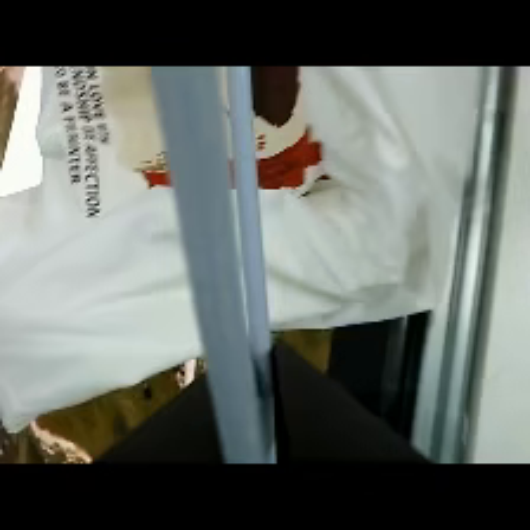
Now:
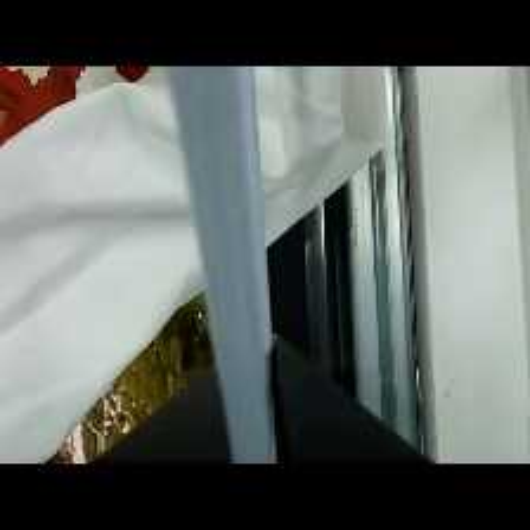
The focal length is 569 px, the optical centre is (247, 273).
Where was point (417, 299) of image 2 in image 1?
[482, 302]
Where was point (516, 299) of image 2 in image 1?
out of view
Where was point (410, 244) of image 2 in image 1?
[485, 258]
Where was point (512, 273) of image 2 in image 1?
out of view
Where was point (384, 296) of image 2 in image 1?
[456, 294]
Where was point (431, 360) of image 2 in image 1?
[484, 352]
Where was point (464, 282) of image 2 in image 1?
[523, 296]
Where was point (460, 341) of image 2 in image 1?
[510, 342]
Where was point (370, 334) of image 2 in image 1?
[438, 321]
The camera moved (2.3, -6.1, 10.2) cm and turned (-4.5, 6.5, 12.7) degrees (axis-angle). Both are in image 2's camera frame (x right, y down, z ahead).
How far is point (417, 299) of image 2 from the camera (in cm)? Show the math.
In image 1: (482, 302)
Lens distortion: small
Without the rotation = (482, 302) rotated by (4.5, -6.5, -12.7) degrees = (406, 214)
Disparity in y = 214 - 299 = -85 px
Pixels from centre = 214 - 273 = -59 px
Depth = (focal length × move down - pixels from centre × move ahead) / disparity = (569 × (-6.1) - (-59) × 10.2) / (-85) = (-3470.9 - (-601.8)) / (-85) = -2869.1 / (-85) = 33.8 cm
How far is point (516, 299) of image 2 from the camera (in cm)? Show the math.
In image 1: out of view, so can't triangulate
Estimated depth ≈ 33.5 cm
